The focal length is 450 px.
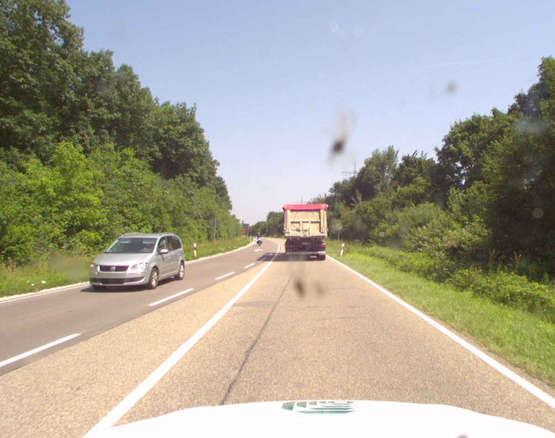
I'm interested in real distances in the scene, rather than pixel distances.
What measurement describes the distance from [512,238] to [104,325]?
13.2 m

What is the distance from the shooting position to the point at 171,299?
11.2 metres

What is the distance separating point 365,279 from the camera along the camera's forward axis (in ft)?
50.4

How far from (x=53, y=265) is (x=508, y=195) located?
54.8 feet

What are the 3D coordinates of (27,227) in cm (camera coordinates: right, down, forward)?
(-1071, 41, 2021)

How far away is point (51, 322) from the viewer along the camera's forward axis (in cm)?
864

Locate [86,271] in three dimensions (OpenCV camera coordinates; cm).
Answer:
(-791, 222, 1935)

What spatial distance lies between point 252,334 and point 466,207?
23223 millimetres

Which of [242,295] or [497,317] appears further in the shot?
[242,295]

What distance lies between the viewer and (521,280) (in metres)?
10.7

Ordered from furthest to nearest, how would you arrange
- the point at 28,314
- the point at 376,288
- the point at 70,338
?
the point at 376,288 → the point at 28,314 → the point at 70,338

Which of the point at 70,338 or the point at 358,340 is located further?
the point at 70,338

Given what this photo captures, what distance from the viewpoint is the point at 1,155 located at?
33.9m

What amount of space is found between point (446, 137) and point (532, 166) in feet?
108

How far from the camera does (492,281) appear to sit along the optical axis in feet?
36.5

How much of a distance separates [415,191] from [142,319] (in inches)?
1511

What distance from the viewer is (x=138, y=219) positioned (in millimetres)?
33191

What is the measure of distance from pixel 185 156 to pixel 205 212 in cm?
1137

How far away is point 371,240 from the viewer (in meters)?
41.8

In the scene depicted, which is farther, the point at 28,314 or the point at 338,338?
the point at 28,314

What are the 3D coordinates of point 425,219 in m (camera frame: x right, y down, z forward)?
(10.20, 0.05, 29.65)

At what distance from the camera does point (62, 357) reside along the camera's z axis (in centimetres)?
603

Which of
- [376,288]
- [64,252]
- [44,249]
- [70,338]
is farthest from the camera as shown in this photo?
[64,252]
